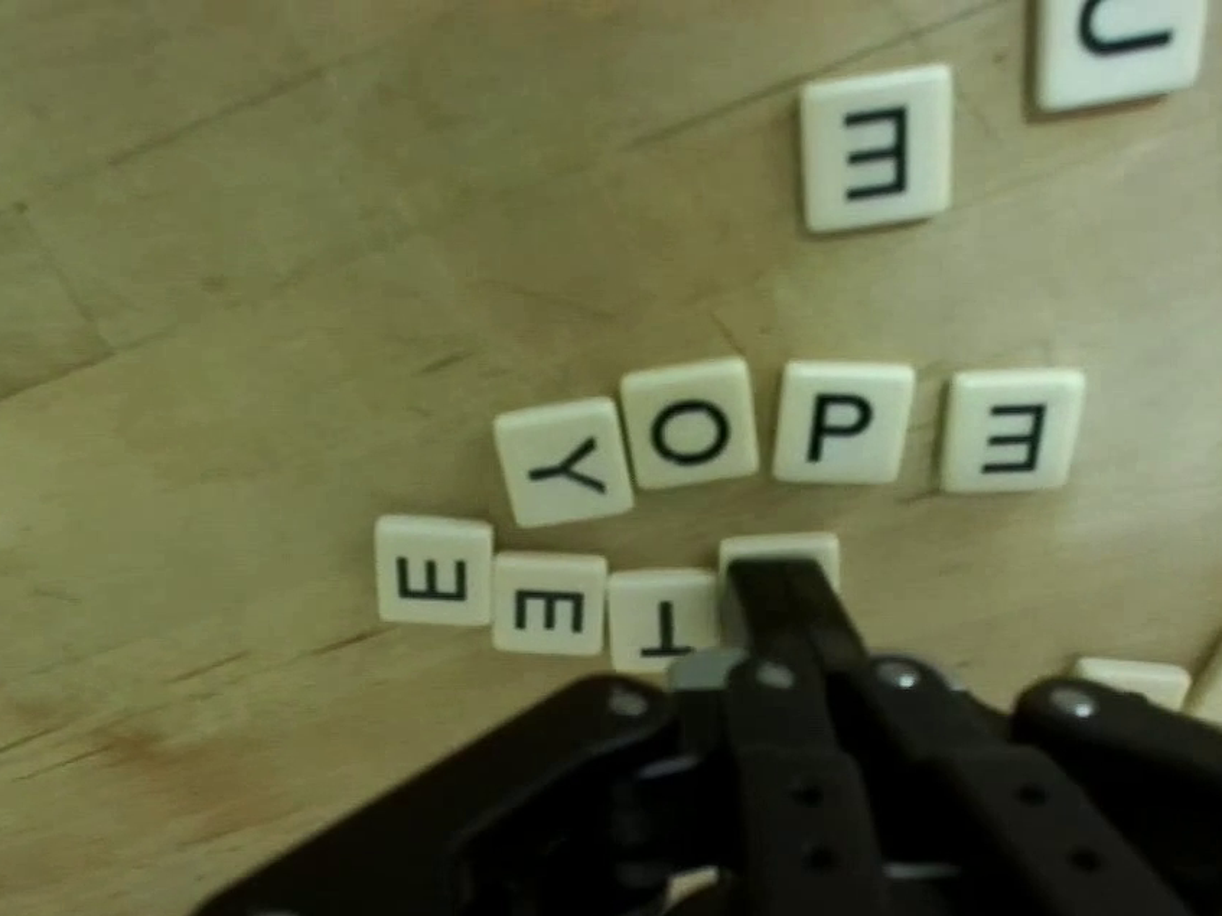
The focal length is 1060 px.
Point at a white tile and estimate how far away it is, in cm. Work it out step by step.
Position in the image: (875, 117)
Edges: (801, 153), (950, 144)
Size in the image = √((950 − 801)² + (153 − 144)²) = 149 px
Real size ≈ 1.9 cm
Depth = focal length × real size / size in the image = 1060 × 1.9 / 149 = 13.5 cm
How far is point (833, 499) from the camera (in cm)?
16.7
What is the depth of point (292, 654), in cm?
18.6
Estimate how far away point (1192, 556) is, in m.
0.170
